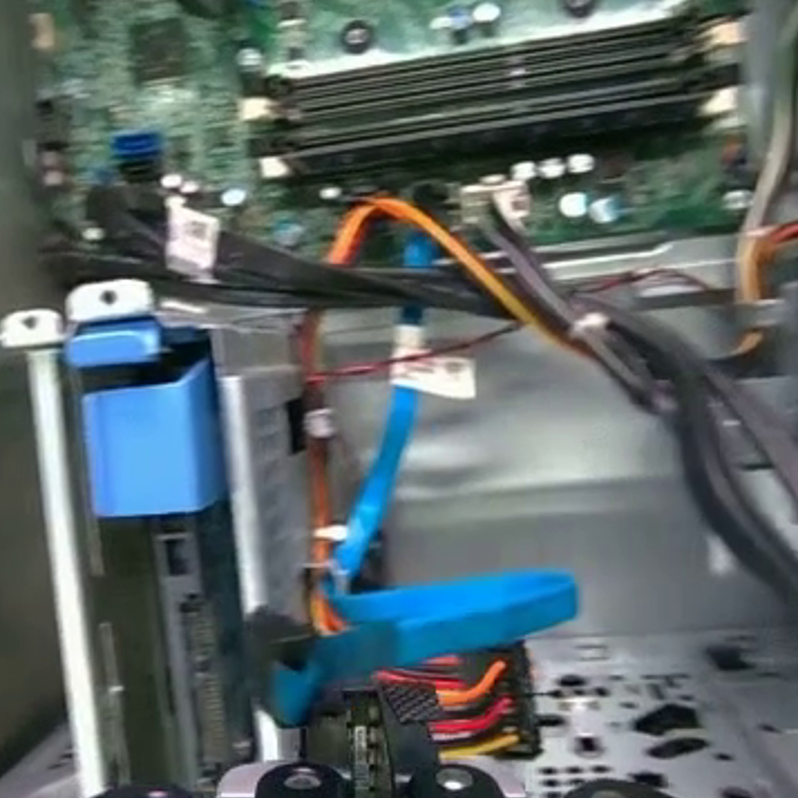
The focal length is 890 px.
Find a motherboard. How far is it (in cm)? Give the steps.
Pixel: (289, 25)
Edges: (34, 44), (738, 44)
Size in pixels = 738 − 34 = 704 px
Actual size ≈ 24.3 cm
Depth = focal length × actual size ÷ size in pixels = 890 × 24.3 ÷ 704 = 30.7 cm
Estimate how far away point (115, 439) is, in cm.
18.2
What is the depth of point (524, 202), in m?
0.285
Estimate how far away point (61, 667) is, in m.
0.300
